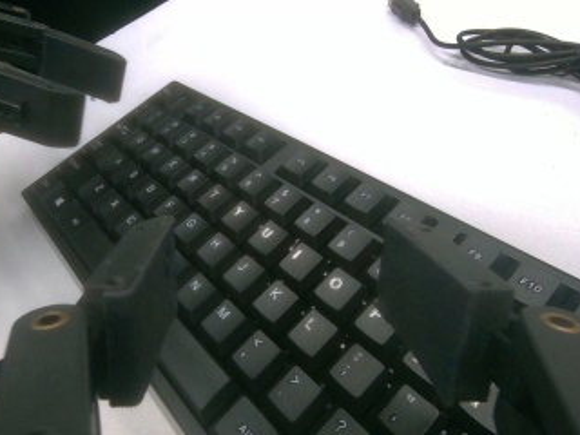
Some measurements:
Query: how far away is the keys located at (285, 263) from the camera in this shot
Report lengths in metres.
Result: 0.16 metres
